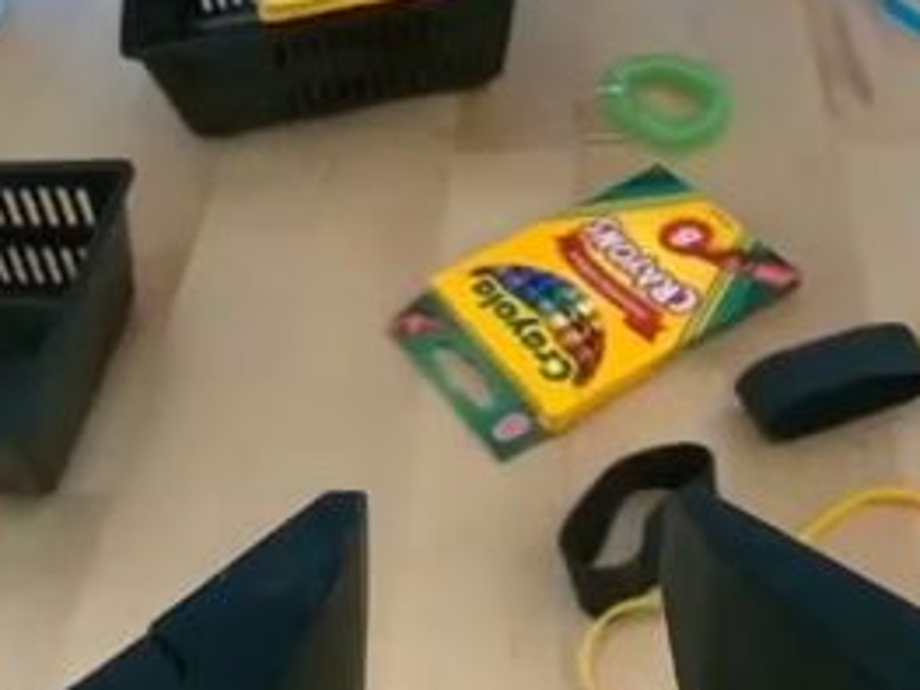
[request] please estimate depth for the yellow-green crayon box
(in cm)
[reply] 36.9 cm
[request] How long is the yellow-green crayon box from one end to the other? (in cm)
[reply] 11.4 cm
